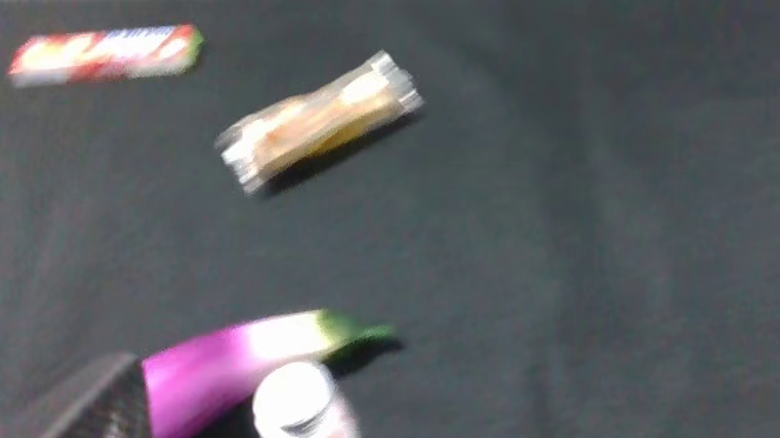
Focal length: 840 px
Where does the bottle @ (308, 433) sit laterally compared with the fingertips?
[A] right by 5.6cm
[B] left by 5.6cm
B
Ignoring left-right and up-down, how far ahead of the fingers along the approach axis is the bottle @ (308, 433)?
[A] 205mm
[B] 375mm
A
